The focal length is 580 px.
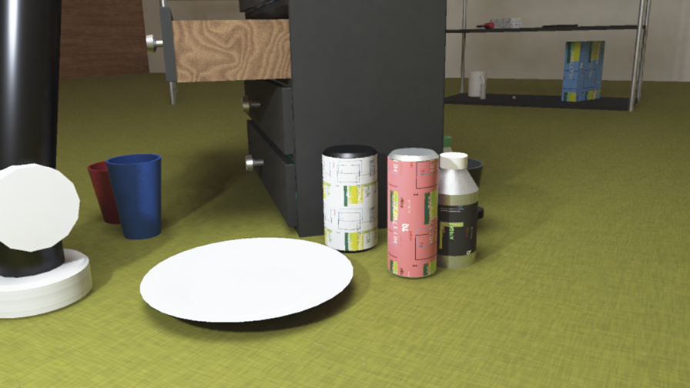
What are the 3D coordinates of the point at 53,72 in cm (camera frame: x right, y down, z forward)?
(-27.4, -11.4, 54.2)

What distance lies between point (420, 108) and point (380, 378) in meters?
0.409

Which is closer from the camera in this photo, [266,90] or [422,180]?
[422,180]

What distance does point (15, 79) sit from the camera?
51.8cm

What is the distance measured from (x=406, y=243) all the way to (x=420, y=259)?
23mm

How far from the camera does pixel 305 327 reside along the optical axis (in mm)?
517

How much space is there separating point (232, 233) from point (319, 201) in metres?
0.129

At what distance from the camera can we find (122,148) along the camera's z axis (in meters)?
1.400

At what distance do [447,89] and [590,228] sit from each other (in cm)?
207.5

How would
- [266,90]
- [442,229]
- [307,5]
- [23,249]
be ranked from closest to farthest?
[23,249] < [442,229] < [307,5] < [266,90]

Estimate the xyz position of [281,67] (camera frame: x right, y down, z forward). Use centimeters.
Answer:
(-7.8, -15.5, 70.6)

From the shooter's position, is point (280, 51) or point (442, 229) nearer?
point (442, 229)

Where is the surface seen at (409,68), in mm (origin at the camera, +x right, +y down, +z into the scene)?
(82, -160, 733)

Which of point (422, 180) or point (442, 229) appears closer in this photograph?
point (422, 180)

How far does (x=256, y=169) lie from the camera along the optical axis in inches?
42.20

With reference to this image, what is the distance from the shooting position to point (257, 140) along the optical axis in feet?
3.303

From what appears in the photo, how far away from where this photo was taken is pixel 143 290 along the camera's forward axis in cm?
55.1

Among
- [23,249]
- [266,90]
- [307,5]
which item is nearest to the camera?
[23,249]

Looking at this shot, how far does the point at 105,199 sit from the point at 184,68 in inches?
9.87

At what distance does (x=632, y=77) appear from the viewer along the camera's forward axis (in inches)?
72.88

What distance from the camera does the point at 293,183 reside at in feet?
2.444

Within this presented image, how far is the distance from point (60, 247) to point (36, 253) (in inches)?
1.12

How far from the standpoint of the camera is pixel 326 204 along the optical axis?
69.1 centimetres
